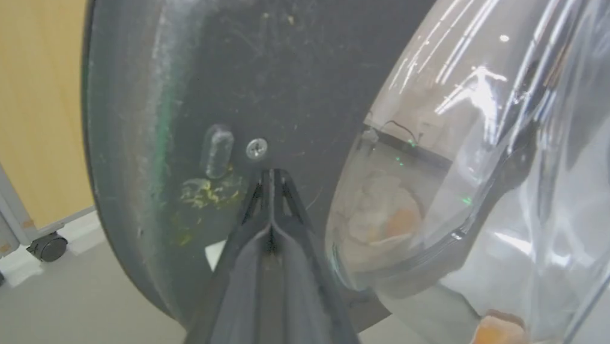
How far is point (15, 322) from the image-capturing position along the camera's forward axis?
1.611ft

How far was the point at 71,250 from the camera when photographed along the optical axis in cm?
63.4

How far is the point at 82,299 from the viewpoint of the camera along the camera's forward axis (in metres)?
0.55

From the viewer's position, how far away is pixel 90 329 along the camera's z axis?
0.51 metres

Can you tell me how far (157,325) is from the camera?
0.54 meters
